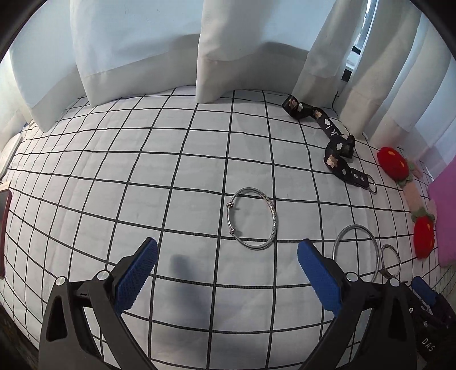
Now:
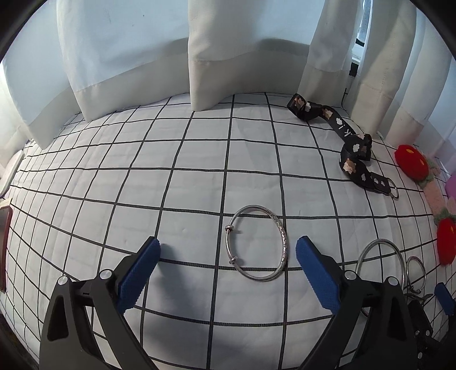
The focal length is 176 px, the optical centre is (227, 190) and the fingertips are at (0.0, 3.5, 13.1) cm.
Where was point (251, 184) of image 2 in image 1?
[248, 170]
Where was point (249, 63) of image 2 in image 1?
[251, 63]
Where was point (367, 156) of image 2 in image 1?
[350, 154]
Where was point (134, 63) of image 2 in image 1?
[145, 54]
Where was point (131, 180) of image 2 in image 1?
[142, 161]
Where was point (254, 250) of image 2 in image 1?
[250, 224]
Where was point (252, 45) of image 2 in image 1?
[257, 48]
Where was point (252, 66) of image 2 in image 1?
[254, 66]
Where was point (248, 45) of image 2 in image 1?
[253, 48]
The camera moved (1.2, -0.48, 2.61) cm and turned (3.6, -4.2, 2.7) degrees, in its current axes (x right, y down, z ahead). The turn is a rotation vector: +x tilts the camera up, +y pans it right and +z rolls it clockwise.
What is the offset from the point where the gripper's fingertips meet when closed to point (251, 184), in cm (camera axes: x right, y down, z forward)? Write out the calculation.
In image 1: (248, 170)
Lens distortion: small
Corrected for the turn = (248, 170) rotated by (-3.6, 4.2, -2.7) degrees = (260, 180)
Disparity in x = 260 - 251 = 9 px, too small to triangulate
Depth by eye ≈ 13.8 cm
Right of the camera = (x - centre x) × depth / focal length = (251 - 227) × 13.8 / 176 = 1.9 cm
Down from the camera = (y - centre y) × depth / focal length = (184 - 190) × 13.8 / 176 = -0.5 cm
Offset = (right, down, depth) - fingertips = (1.9, -0.5, 13.8) - (0.0, 3.5, 13.1) = (1.9, -4.0, 0.7) cm
Is that point where the fingertips would close? no
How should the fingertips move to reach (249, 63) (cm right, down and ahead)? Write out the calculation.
In image 1: (251, 63)
Lens distortion: too large to triangulate
Depth by eye ≈ 18.2 cm
Right of the camera ≈ 2.8 cm
Down from the camera ≈ -16.3 cm
Offset = (right, down, depth) - fingertips = (2.8, -16.3, 18.2) - (0.0, 3.5, 13.1) = (2.8, -19.8, 5.1) cm
Is that point where the fingertips would close? no
